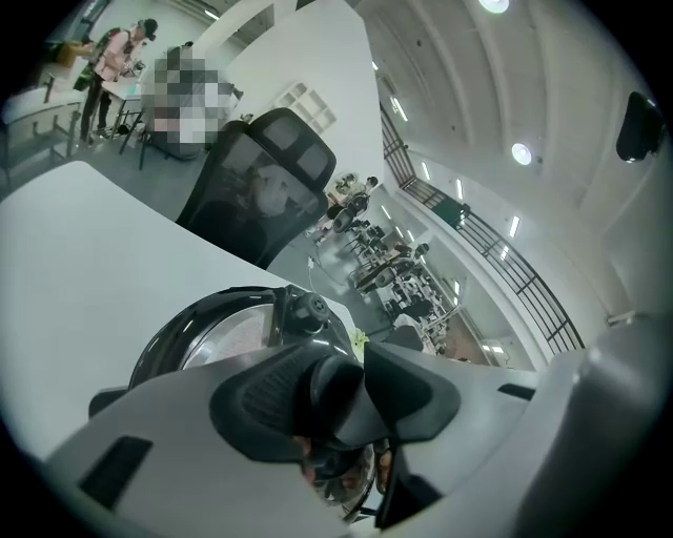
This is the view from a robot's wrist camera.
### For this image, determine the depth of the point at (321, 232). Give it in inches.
144.8 in

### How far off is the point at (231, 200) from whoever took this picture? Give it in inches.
21.3 in

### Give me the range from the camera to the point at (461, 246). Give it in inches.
151.9 in

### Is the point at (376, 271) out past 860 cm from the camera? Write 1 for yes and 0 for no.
0

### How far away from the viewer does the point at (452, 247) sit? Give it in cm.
399.2 cm

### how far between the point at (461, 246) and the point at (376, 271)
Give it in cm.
273.6 cm

